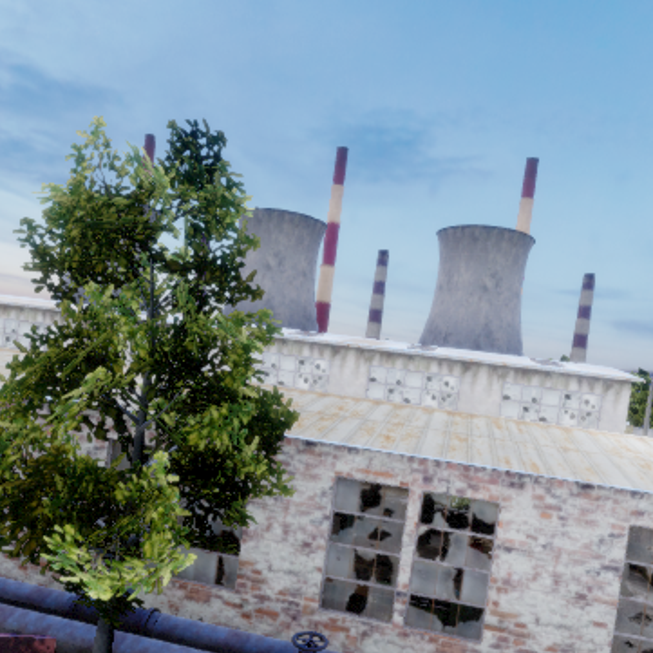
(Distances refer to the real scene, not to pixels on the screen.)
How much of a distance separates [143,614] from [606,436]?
1320 cm

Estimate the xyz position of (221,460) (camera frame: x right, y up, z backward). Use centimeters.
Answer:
(-168, -222, -926)

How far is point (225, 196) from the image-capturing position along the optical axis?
28.0ft

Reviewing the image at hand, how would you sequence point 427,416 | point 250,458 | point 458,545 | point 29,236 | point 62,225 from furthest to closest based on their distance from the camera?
point 458,545, point 427,416, point 250,458, point 29,236, point 62,225

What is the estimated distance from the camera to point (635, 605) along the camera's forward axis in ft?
58.7

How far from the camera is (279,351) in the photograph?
36723 mm

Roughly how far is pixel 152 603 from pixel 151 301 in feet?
27.8

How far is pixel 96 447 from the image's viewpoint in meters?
14.2

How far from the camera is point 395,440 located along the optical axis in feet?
44.2

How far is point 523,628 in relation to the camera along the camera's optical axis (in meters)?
11.6

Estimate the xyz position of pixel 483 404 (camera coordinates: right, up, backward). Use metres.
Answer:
(9.38, -4.80, -33.54)

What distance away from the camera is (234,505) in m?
10.3

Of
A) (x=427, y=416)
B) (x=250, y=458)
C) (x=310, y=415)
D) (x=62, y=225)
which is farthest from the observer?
(x=427, y=416)

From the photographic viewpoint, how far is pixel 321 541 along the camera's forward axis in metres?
12.7

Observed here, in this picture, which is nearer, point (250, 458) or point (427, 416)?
point (250, 458)

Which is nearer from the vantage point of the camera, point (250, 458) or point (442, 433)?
point (250, 458)

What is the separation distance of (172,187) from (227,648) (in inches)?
332

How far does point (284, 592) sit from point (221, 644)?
2.39 metres

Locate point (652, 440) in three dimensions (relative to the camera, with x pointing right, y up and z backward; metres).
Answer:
(9.67, -3.46, -16.46)

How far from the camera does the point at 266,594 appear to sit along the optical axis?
42.4 feet

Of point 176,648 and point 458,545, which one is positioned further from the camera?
point 458,545

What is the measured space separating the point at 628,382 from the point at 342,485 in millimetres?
18161

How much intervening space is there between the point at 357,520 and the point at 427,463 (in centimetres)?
964
